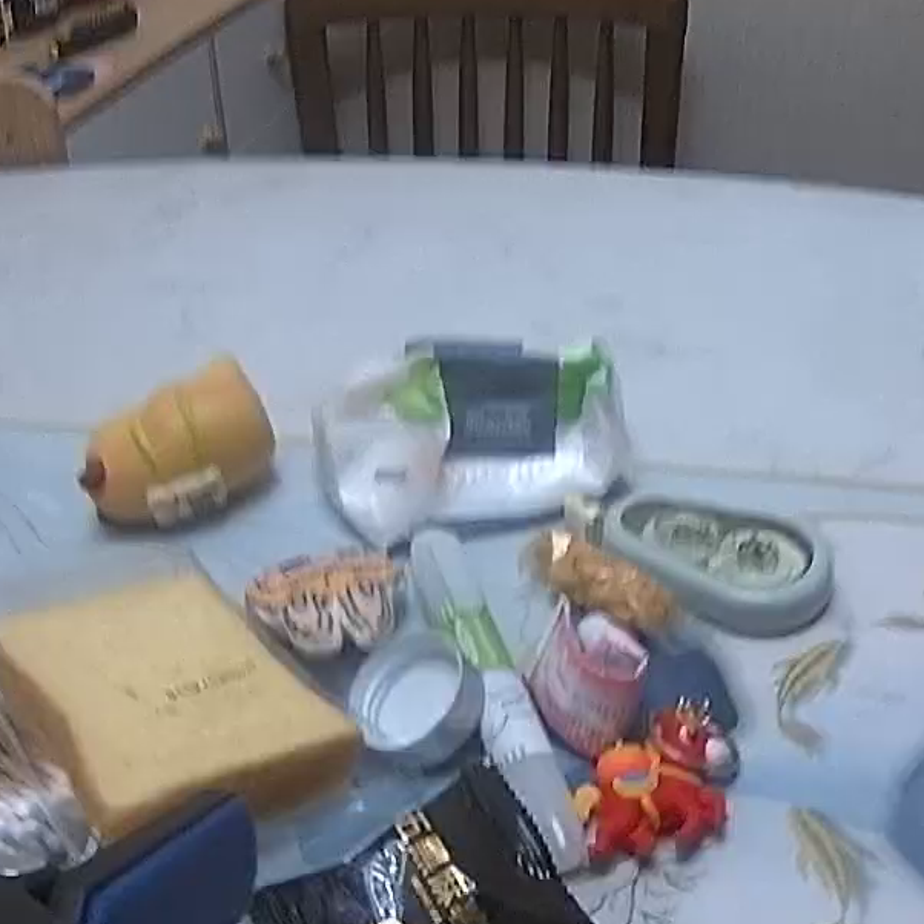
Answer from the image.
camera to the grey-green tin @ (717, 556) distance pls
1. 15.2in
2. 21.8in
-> 1
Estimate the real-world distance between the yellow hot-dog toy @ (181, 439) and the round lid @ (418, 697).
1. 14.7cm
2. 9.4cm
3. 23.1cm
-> 1
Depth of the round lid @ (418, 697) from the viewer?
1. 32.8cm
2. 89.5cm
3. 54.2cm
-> 1
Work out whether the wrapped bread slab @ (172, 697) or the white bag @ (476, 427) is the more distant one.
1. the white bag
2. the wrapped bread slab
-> 1
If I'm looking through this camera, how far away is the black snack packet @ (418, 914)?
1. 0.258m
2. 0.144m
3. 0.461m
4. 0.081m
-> 1
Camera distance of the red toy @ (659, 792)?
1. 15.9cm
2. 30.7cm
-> 2
